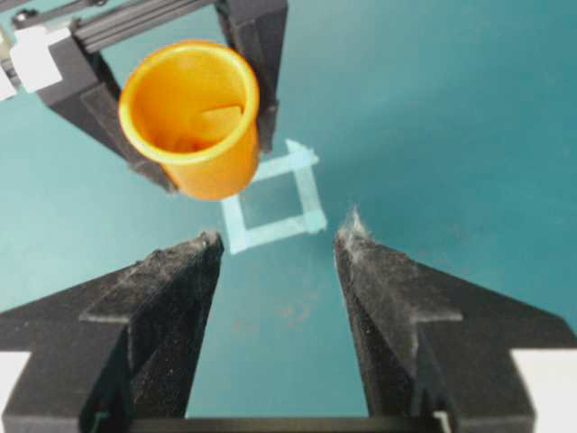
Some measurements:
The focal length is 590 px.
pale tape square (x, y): <270, 202>
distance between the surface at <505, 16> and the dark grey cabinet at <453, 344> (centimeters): dark grey cabinet not visible
